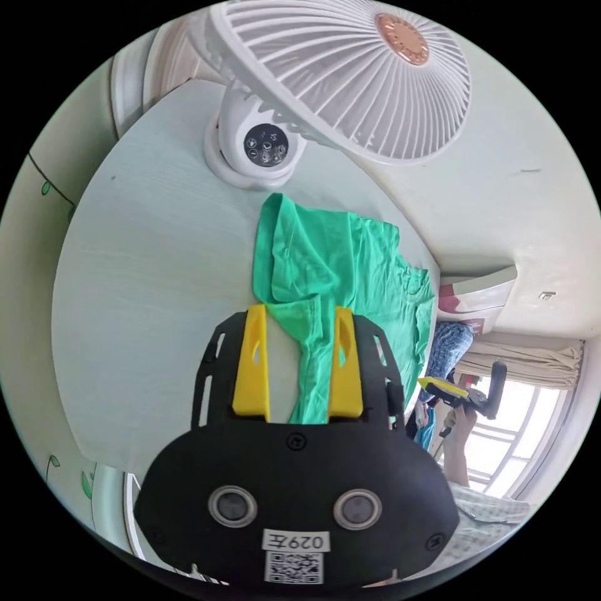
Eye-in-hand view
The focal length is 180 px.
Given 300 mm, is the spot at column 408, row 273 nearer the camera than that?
no
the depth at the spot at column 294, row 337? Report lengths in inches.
About 8.3 in from the camera.
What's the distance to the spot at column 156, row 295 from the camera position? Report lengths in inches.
The depth is 5.2 in.
